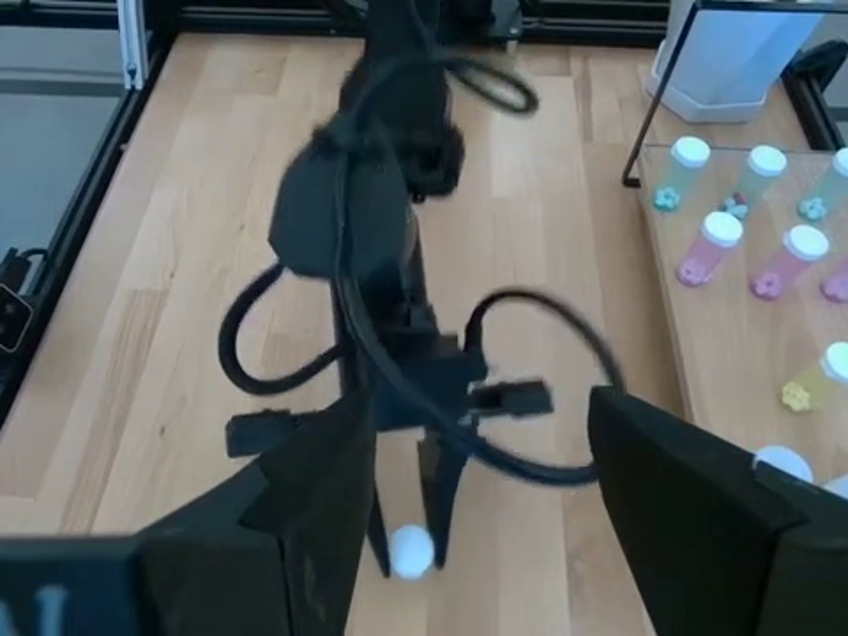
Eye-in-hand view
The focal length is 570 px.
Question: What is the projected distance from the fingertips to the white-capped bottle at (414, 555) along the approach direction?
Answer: 16 centimetres more.

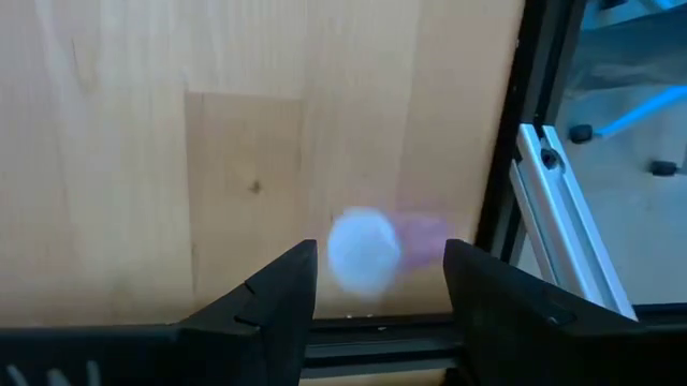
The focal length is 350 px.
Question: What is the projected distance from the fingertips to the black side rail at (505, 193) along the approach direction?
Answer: 7 centimetres more.

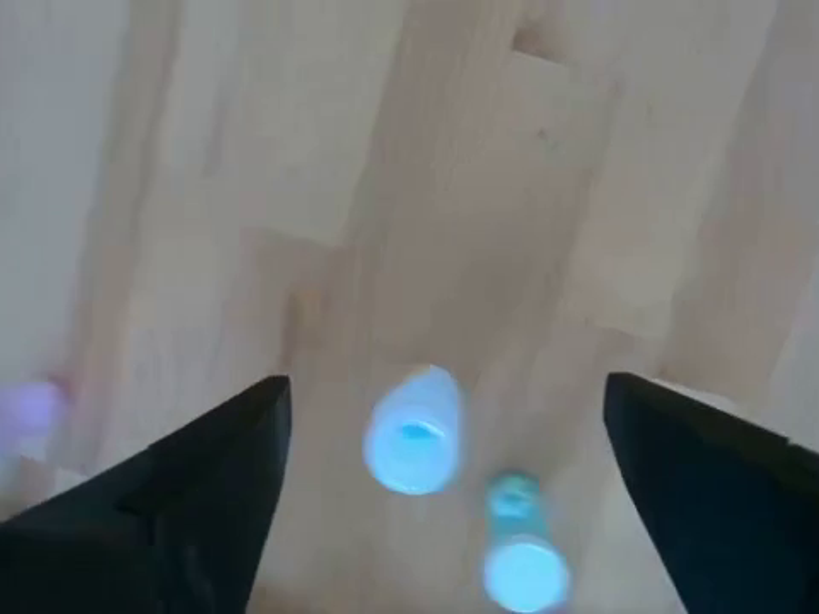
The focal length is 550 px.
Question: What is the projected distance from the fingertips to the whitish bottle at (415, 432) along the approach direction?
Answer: 6 centimetres more.

